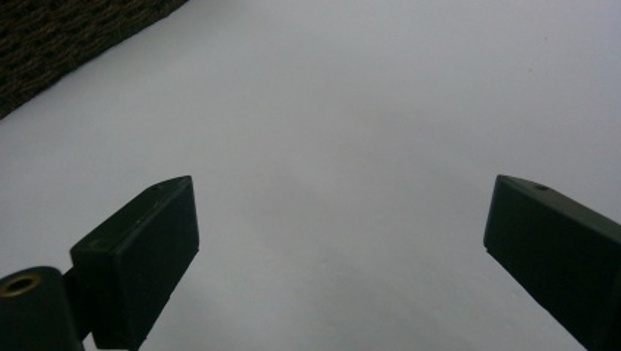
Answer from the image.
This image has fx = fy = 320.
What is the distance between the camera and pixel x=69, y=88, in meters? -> 0.275
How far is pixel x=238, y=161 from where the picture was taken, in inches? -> 8.5
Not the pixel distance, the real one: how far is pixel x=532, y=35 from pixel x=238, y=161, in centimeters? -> 24.3
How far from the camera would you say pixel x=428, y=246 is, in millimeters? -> 172
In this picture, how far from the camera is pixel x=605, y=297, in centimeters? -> 6.3
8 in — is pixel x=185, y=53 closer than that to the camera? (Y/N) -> N
